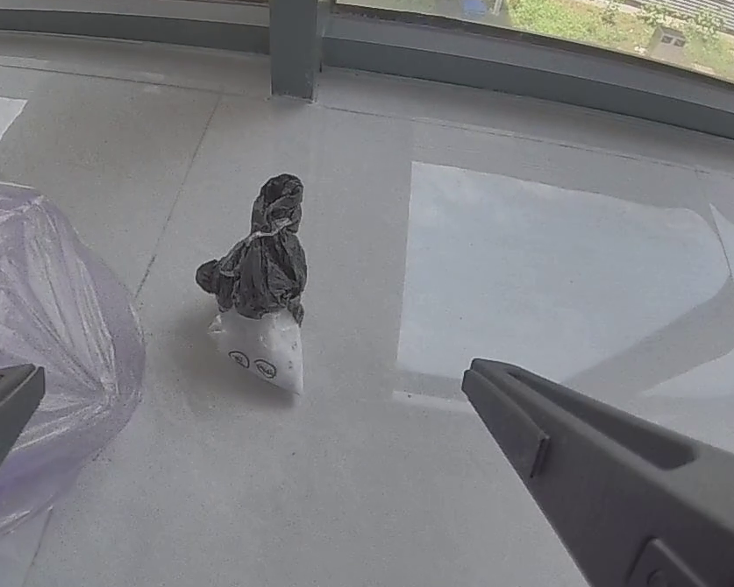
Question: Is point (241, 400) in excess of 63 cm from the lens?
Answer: no

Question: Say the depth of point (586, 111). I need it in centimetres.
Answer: 64.5

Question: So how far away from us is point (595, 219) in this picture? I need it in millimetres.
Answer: 567

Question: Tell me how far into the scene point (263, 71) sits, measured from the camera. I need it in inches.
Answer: 23.9

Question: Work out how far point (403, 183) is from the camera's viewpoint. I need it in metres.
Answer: 0.557

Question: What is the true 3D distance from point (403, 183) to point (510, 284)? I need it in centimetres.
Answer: 17.1

